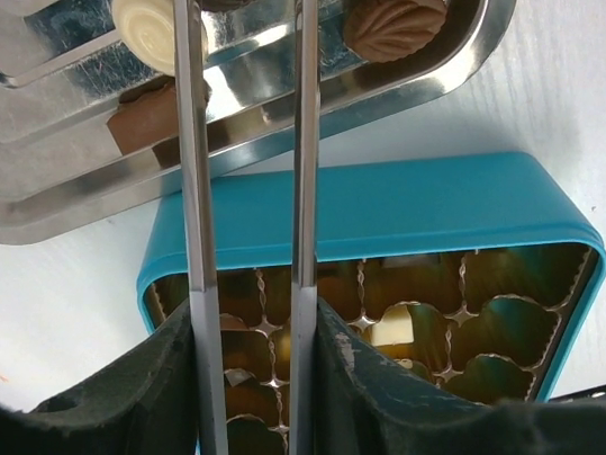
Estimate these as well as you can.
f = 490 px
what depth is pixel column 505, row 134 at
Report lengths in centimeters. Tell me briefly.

Depth: 21.9 cm.

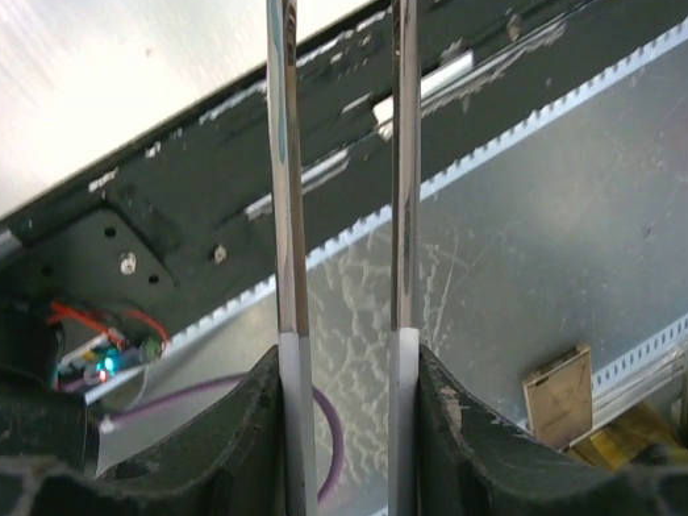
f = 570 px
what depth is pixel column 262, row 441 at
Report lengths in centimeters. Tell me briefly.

Depth: 8.3 cm.

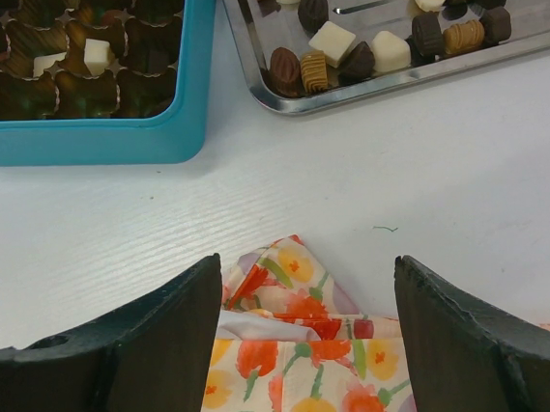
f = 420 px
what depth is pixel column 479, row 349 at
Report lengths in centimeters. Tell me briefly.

Depth: 7.1 cm.

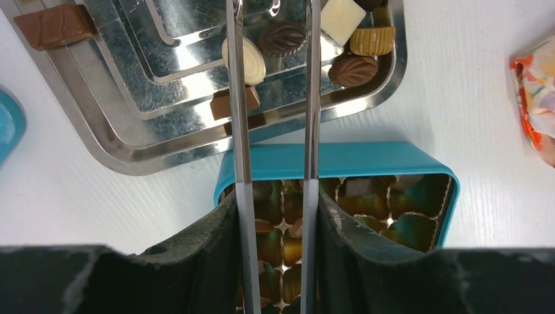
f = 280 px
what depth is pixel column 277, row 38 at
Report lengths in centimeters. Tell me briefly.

Depth: 19.8 cm.

